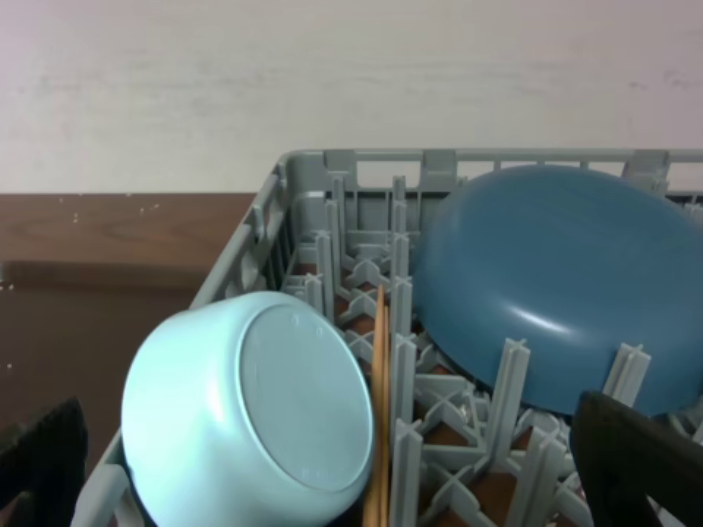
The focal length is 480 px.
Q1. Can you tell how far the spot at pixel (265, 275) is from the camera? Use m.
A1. It's roughly 0.358 m from the lens.

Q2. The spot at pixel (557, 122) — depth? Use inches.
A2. It's 22.1 in away.

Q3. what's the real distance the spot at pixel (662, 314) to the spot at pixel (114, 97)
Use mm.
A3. Straight line: 602 mm.

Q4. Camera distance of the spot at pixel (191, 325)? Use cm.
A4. Estimated at 19.5 cm.

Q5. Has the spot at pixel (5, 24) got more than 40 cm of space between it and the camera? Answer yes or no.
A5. Yes.

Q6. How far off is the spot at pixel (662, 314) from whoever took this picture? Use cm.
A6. It's about 25.1 cm away.

